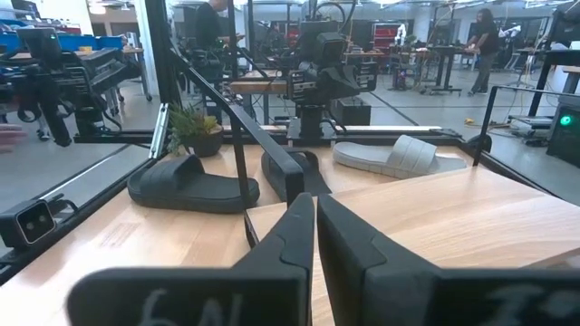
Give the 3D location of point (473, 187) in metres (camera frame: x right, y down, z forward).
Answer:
(0.265, 0.036, 0.420)

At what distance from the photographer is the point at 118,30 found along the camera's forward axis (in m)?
3.661

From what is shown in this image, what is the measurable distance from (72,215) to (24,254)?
0.087 m

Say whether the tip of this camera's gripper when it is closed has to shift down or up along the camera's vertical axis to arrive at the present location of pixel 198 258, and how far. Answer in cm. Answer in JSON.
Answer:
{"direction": "down", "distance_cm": 9.7}

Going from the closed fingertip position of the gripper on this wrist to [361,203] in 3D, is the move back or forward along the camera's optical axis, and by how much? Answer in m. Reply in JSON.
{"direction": "forward", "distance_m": 0.278}

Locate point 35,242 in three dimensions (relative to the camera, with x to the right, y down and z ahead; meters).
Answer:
(-0.318, 0.101, 0.370)

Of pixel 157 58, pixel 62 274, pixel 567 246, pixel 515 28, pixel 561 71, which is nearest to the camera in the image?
pixel 567 246

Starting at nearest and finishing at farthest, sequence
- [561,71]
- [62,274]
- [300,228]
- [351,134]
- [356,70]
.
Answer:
[300,228], [62,274], [356,70], [351,134], [561,71]

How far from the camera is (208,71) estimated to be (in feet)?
6.594

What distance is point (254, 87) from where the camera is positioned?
197.3 centimetres

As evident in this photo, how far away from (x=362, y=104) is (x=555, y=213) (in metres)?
2.397

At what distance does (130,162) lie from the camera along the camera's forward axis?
68.7cm

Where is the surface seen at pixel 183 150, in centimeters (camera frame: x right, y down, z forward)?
(-25.0, -2.8, 70.5)

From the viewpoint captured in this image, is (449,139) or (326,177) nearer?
(326,177)

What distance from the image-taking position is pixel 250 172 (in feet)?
1.954

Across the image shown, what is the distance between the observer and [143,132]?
0.820 metres

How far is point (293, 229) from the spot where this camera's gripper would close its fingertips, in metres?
0.034

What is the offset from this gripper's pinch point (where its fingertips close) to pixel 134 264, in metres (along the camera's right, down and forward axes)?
(-0.192, 0.103, 0.239)

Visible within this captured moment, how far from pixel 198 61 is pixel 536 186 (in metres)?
1.919

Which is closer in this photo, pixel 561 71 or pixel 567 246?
pixel 567 246

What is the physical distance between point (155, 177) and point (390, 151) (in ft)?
1.507

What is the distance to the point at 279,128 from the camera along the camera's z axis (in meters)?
0.863

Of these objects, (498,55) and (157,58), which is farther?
(498,55)

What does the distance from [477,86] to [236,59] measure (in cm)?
362.4

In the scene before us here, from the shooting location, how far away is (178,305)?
0.035 meters

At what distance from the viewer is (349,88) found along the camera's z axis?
20.80 inches

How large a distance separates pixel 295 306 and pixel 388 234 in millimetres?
311
